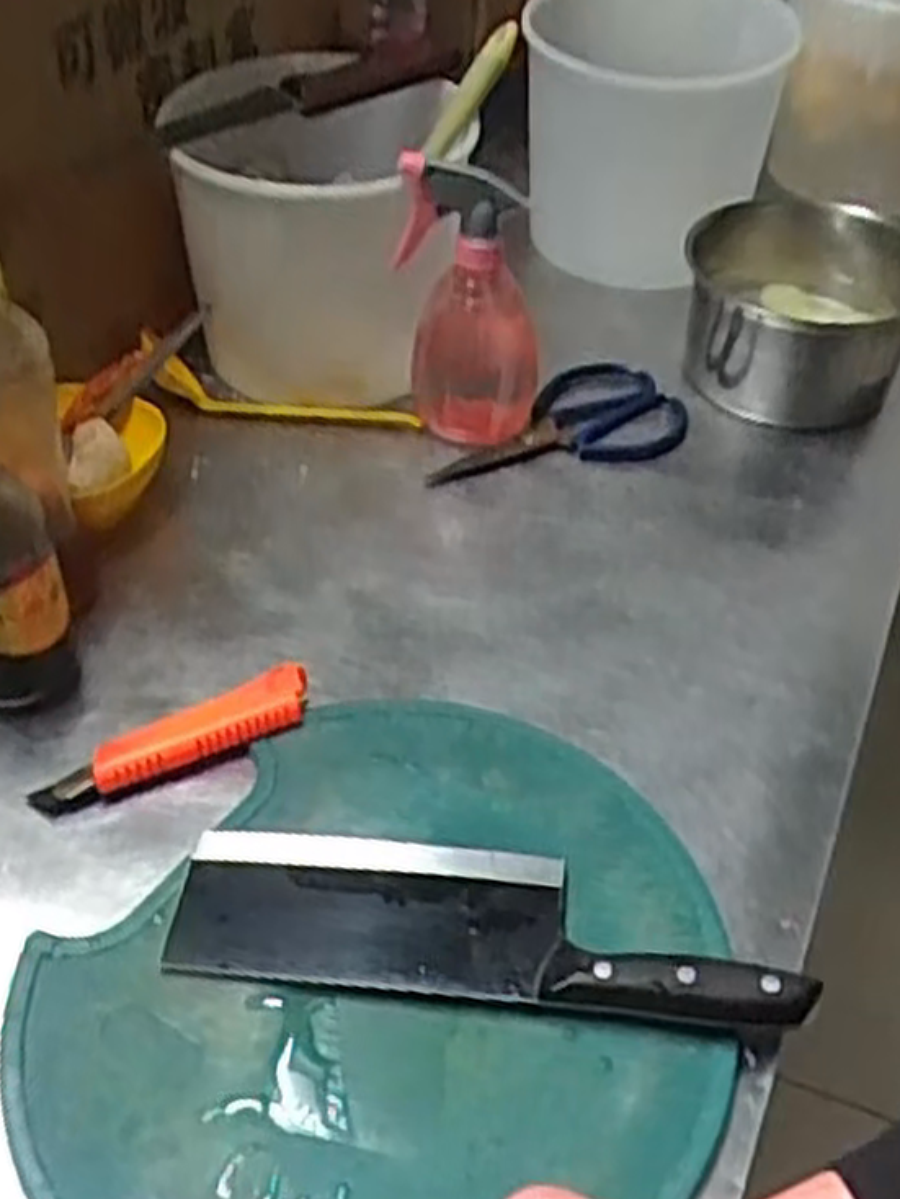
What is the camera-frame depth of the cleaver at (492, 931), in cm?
60.6
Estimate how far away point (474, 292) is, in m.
0.800
